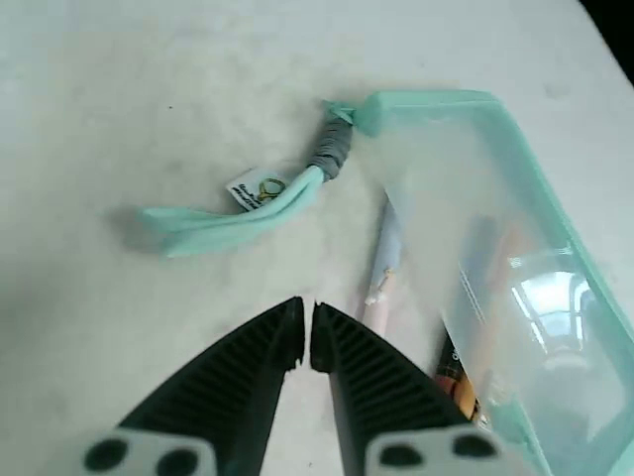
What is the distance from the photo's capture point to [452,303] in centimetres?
26.0

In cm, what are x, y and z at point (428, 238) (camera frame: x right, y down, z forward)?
(6.0, 0.0, 26.3)

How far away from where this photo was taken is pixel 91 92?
200mm

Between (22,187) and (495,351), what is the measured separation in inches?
9.98

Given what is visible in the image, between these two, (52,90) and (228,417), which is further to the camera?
(52,90)

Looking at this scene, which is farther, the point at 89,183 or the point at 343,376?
the point at 89,183

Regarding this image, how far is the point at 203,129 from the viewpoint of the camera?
0.218 meters

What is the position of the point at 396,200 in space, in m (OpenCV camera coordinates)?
(0.041, -0.022, 0.260)

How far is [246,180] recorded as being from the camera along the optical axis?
22.3 centimetres

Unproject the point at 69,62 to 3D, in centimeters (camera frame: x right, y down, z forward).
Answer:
(-11.4, -7.8, 19.9)

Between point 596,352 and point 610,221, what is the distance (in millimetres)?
99

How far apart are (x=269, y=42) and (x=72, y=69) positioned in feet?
0.324

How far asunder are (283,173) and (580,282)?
0.219m

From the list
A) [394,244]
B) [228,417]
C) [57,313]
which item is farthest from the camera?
[394,244]

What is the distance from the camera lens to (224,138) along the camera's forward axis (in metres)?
0.222

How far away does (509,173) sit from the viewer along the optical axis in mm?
303

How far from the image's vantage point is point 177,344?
191mm

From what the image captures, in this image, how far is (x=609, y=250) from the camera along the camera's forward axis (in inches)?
12.79

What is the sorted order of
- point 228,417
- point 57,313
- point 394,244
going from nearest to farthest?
1. point 228,417
2. point 57,313
3. point 394,244

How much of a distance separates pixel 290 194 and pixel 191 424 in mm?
154

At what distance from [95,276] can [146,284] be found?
2.0cm

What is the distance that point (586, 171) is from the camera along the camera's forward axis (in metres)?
0.334
